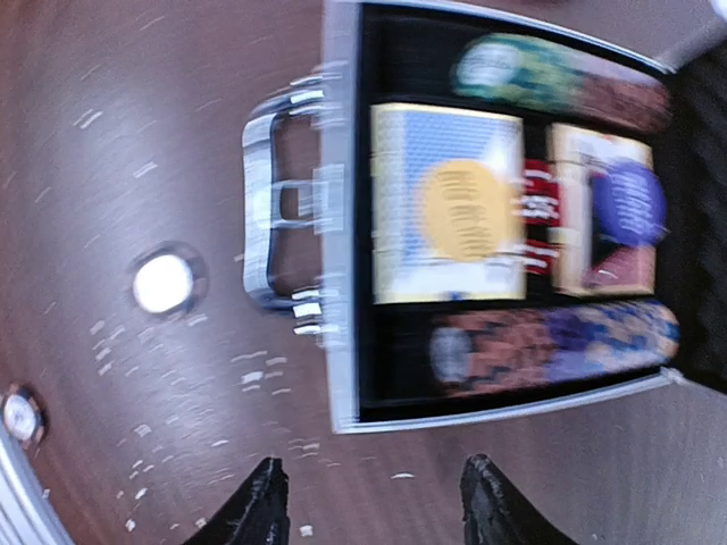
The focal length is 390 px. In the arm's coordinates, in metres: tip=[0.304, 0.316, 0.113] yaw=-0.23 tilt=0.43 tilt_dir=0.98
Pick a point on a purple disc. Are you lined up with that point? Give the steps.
Purple disc: at (629, 203)
Spot straight below the gripper: (350, 398)
Error right in the image ≈ 0.144 m
Error up in the image ≈ 0.086 m
Image right, in the arm's axes = (cos(yaw), sin(yaw)) = (cos(-0.23), sin(-0.23)) = (0.974, -0.228)
Image up, in the arm's axes = (-sin(yaw), cos(yaw)) = (0.228, 0.974)
Move = error right * image right + error up * image up = 0.144 * (0.974, -0.228) + 0.086 * (0.228, 0.974) = (0.160, 0.051) m
Target = tip + move = (0.304, 0.316) + (0.160, 0.051) = (0.464, 0.367) m
Length of the move = sqrt(0.160^2 + 0.051^2) = 0.168 m
Lined up (within 0.02 m)? 0.168 >= 0.02, so no
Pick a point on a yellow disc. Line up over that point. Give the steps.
Yellow disc: at (468, 221)
Spot straight below the gripper: (350, 398)
Error right in the image ≈ 0.053 m
Error up in the image ≈ 0.075 m
Image right, in the arm's axes = (cos(yaw), sin(yaw)) = (cos(-0.23), sin(-0.23)) = (0.974, -0.228)
Image up, in the arm's axes = (-sin(yaw), cos(yaw)) = (0.228, 0.974)
Move = error right * image right + error up * image up = 0.053 * (0.974, -0.228) + 0.075 * (0.228, 0.974) = (0.069, 0.061) m
Target = tip + move = (0.304, 0.316) + (0.069, 0.061) = (0.373, 0.377) m
Length of the move = sqrt(0.069^2 + 0.061^2) = 0.092 m
Lined up to begin with (within 0.02 m)? 0.092 >= 0.02, so no
